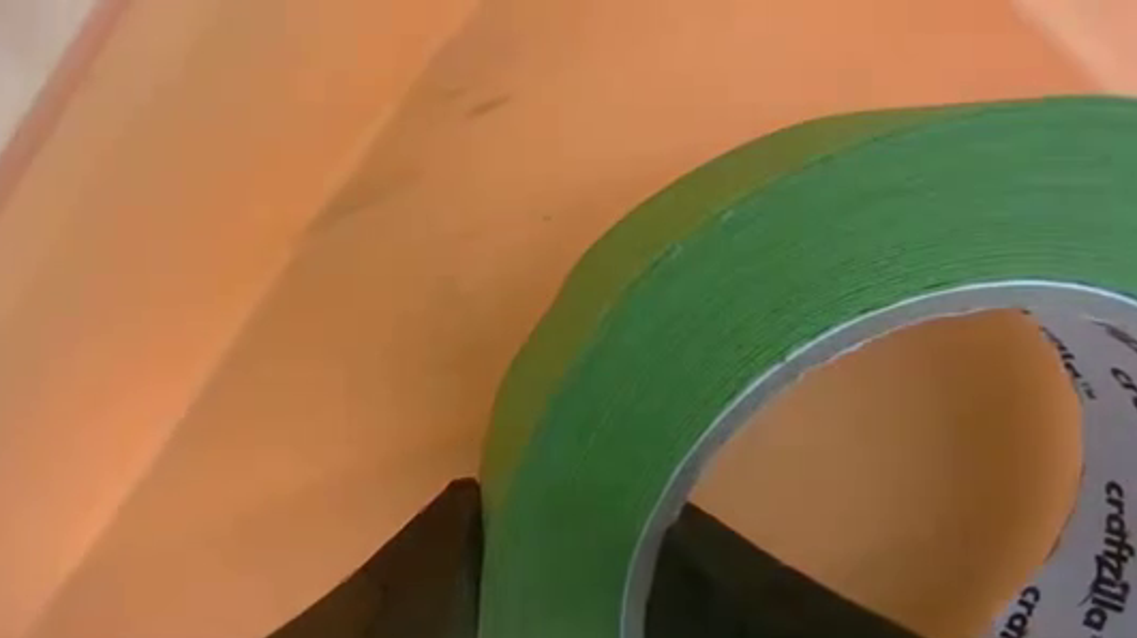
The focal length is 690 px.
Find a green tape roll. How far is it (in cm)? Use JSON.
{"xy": [883, 221], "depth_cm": 7.0}
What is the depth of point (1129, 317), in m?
0.076
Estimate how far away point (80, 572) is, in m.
0.125
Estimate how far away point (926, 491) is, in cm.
12.1
